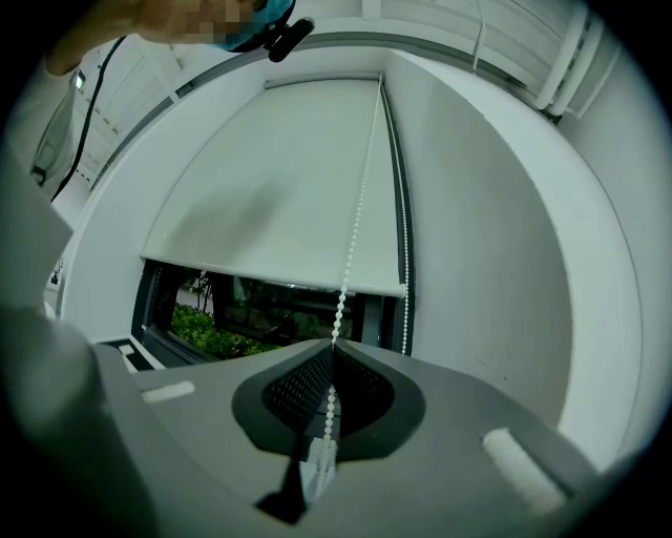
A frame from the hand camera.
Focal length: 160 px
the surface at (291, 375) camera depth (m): 0.066
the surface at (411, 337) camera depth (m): 0.235
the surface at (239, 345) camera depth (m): 0.692
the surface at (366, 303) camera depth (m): 0.299
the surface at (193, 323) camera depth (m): 0.705
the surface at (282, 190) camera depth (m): 0.299
